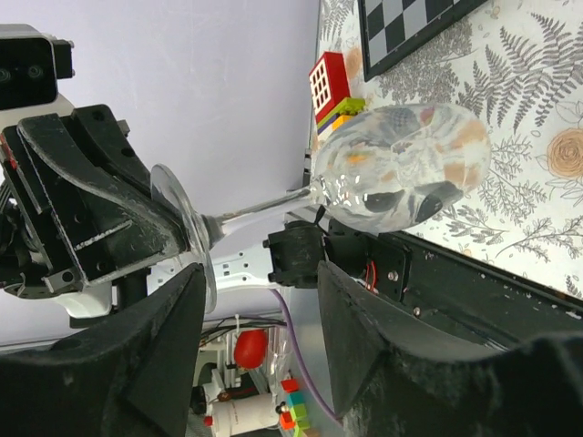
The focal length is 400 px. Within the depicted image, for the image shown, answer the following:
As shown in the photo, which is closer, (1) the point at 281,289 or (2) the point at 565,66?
(2) the point at 565,66

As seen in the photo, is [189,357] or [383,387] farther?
[189,357]

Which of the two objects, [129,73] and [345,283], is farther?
[129,73]

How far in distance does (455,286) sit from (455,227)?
0.213 feet

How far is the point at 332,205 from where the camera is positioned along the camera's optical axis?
208 millimetres

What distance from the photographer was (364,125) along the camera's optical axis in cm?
20.6

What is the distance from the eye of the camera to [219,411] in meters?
0.918

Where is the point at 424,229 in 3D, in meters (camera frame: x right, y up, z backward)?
(0.159, -0.014, -0.488)

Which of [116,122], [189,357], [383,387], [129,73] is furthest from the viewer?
[129,73]

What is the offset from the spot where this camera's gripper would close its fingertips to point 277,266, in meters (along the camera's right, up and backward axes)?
(-0.008, -0.043, -0.371)

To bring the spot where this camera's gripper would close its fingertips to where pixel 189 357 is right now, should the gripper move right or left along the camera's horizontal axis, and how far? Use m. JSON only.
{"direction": "left", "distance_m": 0.018}

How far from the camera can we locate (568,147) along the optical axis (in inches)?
13.18

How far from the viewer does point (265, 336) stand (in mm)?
992

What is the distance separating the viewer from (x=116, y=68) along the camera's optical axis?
2.227 ft

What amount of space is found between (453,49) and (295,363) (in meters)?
0.663

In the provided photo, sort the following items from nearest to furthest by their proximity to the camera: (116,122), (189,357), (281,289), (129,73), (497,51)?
1. (189,357)
2. (116,122)
3. (497,51)
4. (129,73)
5. (281,289)

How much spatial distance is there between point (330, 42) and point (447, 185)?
1.817 ft

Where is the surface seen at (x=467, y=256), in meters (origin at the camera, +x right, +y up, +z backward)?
(0.185, -0.040, -0.430)

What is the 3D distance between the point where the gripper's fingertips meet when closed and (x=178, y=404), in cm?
6.0

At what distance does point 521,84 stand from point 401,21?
0.178 m

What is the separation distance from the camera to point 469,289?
0.426 meters

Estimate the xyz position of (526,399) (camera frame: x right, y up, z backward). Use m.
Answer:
(0.021, -0.016, -0.037)

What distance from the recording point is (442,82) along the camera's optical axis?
0.453m

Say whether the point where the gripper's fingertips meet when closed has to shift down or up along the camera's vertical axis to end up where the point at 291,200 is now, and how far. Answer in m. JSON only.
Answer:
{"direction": "up", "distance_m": 0.029}

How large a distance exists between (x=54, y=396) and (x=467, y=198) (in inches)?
17.27

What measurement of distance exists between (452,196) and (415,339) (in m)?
0.149

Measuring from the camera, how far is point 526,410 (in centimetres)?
3.7
